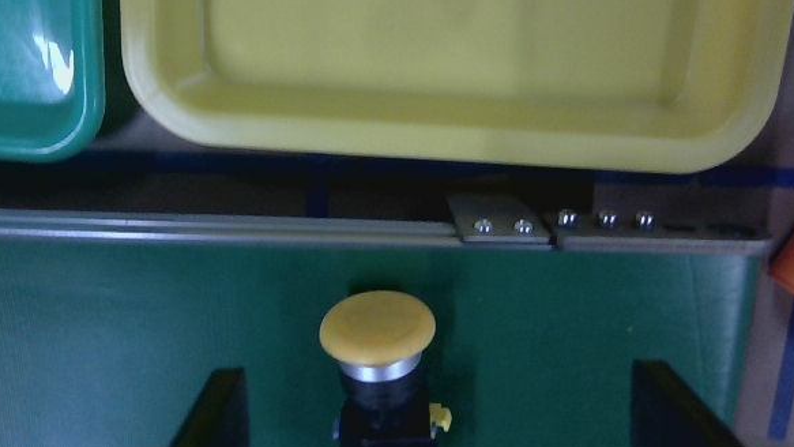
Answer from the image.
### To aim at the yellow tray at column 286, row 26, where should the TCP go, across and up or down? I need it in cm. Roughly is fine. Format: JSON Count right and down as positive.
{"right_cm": -6, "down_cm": -10}

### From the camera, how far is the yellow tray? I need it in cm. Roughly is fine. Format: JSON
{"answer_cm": 28}

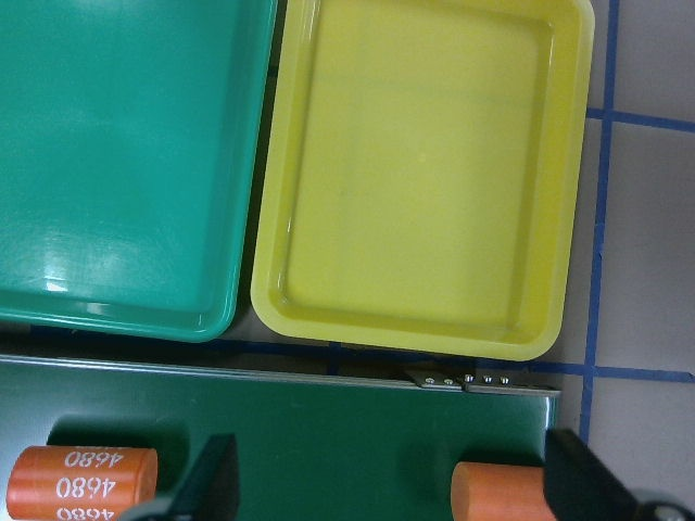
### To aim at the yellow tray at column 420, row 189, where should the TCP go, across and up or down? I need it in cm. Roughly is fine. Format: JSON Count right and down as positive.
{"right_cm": 5, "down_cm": -9}

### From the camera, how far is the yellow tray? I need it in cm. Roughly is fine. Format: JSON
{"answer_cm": 45}

